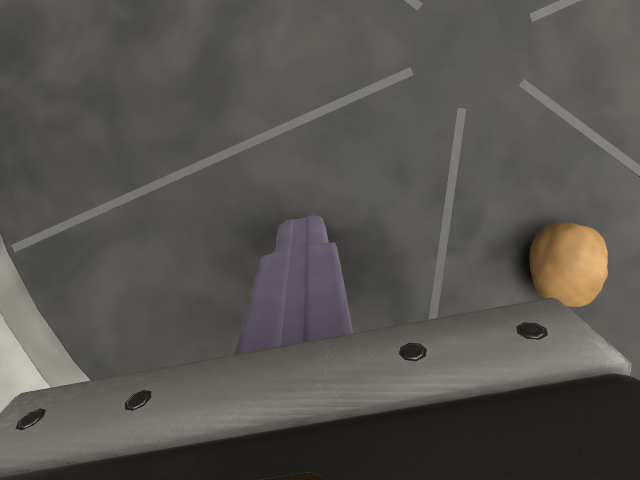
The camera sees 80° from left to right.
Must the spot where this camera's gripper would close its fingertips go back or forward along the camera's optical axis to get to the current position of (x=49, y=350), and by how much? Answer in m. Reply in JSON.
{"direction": "forward", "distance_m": 0.025}

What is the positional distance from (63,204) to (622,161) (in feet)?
0.903

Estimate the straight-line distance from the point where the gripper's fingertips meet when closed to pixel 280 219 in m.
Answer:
0.017

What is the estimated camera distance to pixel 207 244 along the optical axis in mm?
192

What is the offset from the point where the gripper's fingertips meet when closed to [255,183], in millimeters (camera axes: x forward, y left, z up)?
(4, 25, 28)

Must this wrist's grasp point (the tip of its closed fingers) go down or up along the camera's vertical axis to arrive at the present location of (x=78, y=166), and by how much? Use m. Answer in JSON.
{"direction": "up", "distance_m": 0.038}

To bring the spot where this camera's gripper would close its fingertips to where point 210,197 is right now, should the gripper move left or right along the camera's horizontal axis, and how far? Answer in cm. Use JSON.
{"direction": "left", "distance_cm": 4.8}

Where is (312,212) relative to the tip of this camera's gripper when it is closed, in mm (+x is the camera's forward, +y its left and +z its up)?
(3, -3, 14)

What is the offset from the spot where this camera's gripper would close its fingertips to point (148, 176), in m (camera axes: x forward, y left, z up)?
(0.006, 0.079, 0.032)

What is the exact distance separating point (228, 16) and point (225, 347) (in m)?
0.164

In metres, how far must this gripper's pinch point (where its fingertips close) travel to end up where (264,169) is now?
0.041

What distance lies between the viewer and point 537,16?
18.0 centimetres

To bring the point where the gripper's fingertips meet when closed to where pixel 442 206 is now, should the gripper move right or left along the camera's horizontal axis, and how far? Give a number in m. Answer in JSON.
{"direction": "right", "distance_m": 0.067}

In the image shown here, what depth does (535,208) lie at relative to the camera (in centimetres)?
18.4

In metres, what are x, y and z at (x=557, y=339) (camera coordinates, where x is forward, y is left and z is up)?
(0.063, -0.039, -0.016)

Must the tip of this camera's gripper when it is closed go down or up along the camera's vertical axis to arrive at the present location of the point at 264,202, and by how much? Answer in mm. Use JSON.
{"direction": "up", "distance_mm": 19}

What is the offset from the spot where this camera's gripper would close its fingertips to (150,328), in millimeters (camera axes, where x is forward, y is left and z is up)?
(10, 80, -45)

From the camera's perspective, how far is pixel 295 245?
0.151 metres

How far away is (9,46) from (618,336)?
334 mm

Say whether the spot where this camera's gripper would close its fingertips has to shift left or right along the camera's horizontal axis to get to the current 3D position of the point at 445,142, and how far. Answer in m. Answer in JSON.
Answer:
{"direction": "right", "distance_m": 0.068}
